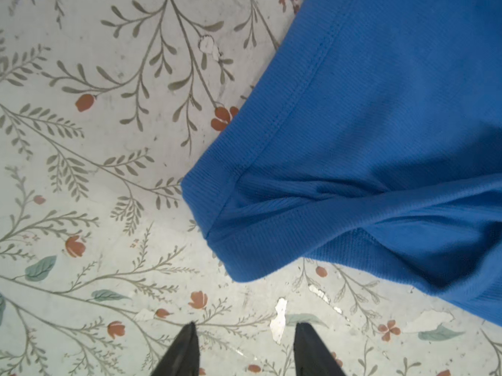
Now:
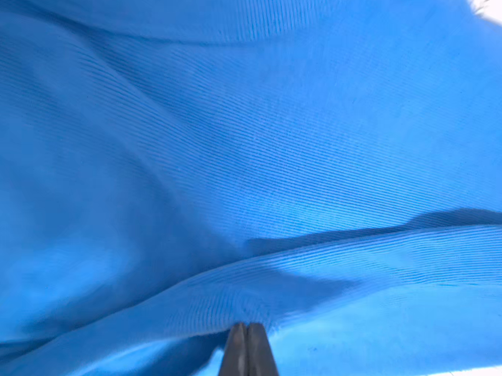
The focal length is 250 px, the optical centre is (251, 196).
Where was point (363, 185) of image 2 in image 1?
out of view
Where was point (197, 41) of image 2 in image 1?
out of view
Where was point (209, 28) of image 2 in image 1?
out of view
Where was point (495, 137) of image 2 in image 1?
out of view
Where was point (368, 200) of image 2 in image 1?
out of view
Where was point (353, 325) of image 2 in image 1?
out of view
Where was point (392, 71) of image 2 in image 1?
out of view
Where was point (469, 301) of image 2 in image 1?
out of view
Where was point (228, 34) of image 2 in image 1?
out of view
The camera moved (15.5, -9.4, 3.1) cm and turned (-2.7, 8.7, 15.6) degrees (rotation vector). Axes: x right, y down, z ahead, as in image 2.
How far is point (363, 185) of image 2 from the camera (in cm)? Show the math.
Match in image 1: out of view, so can't triangulate
Estimated depth ~ 12.6 cm
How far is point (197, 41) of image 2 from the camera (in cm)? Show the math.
Match in image 1: out of view, so can't triangulate
Estimated depth ~ 11.0 cm
